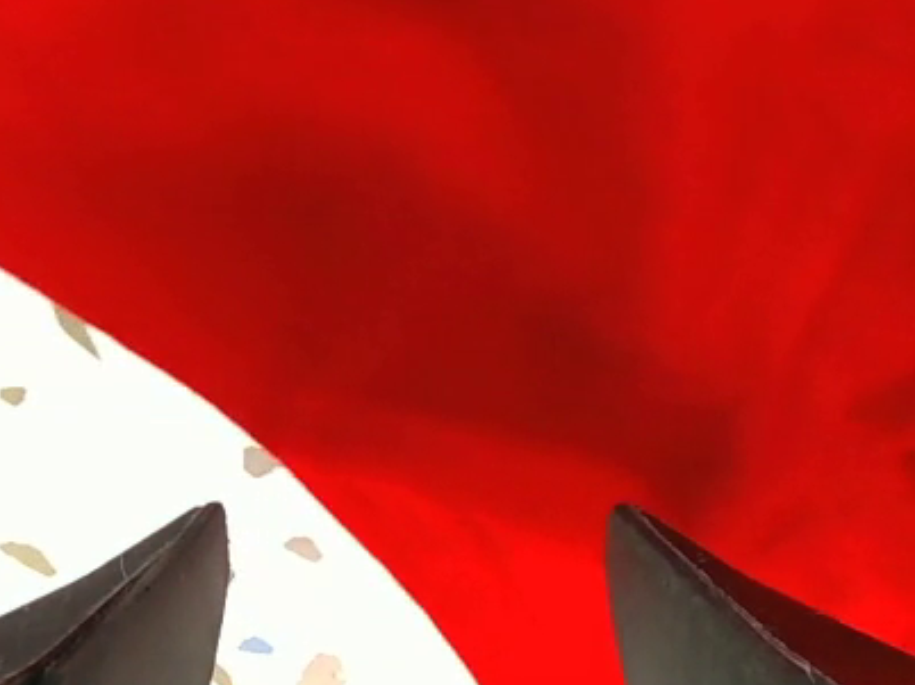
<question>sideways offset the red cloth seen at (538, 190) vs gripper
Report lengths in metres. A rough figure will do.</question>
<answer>0.02 meters to the right.</answer>
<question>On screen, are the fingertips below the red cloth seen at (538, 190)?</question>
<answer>Yes.</answer>
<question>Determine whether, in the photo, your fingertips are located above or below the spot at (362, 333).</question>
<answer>Below.</answer>
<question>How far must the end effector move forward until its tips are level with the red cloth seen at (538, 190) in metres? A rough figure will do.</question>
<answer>0.03 meters.</answer>
